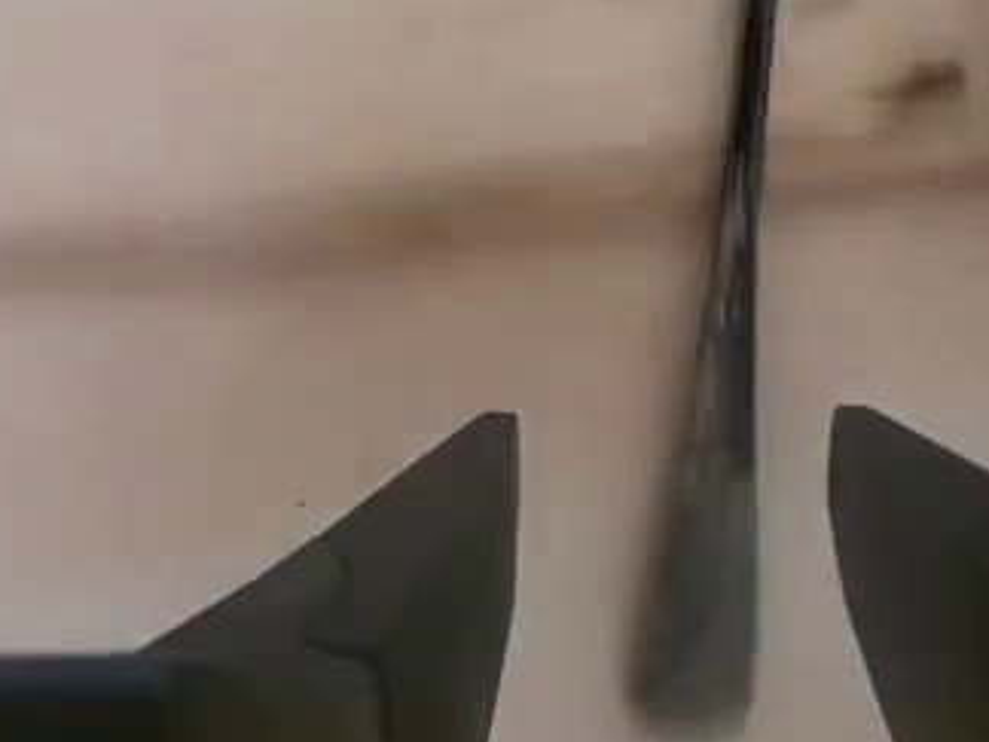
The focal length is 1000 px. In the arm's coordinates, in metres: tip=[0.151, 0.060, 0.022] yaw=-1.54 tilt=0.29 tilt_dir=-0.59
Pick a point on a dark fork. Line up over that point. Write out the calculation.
Dark fork: at (728, 337)
Where the gripper would land: (622, 378)
Error right in the image ≈ 0.015 m
Error up in the image ≈ 0.006 m
Image right, in the arm's axes = (cos(yaw), sin(yaw)) = (cos(-1.54), sin(-1.54)) = (0.031, -1.000)
Image up, in the arm's axes = (-sin(yaw), cos(yaw)) = (1.000, 0.031)
Move = error right × image right + error up × image up = 0.015 × (0.031, -1.000) + 0.006 × (1.000, 0.031) = (0.006, -0.015) m
Goal = tip + move = (0.151, 0.060) + (0.006, -0.015) = (0.157, 0.045) m
Length of the move = √(0.006² + (-0.015)²) = 0.016 m
Lined up already (within 0.02 m)? 0.016 < 0.02, so yes
